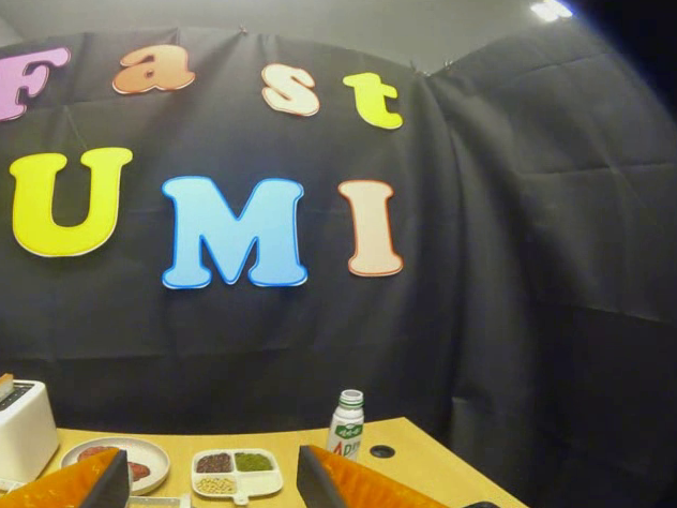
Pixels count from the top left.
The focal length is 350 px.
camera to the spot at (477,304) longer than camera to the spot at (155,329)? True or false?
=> true
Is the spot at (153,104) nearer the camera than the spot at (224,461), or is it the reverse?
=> the spot at (224,461)
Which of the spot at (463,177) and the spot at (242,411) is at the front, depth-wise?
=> the spot at (242,411)
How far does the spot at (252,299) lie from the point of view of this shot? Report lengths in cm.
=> about 81.3 centimeters
